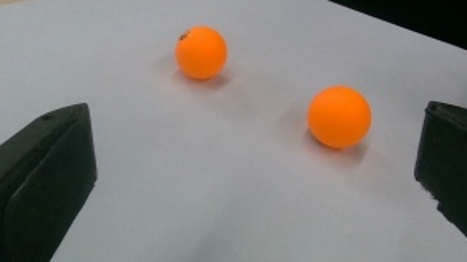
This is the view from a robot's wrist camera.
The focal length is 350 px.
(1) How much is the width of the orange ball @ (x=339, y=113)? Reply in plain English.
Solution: A gripper closing on the orange ball @ (x=339, y=113) needs an opening of about 1.5 inches.
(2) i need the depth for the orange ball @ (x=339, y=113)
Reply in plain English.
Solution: The camera's distance to the orange ball @ (x=339, y=113) comes out to 8.3 inches.
